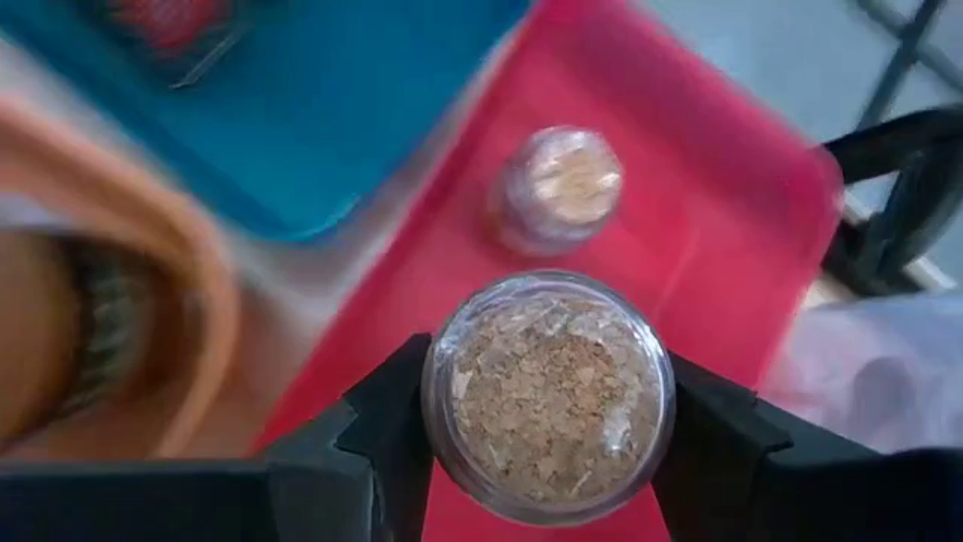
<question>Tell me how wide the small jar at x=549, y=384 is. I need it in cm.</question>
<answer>I'd estimate 4.0 cm.</answer>
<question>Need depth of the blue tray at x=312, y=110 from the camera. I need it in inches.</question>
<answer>Close to 7.8 in.</answer>
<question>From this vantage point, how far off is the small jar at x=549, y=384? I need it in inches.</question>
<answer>Maybe 2.9 in.</answer>
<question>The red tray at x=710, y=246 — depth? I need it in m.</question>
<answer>It's 0.227 m away.</answer>
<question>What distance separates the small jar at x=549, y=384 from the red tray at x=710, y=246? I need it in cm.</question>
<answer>It comes to 18.3 cm.</answer>
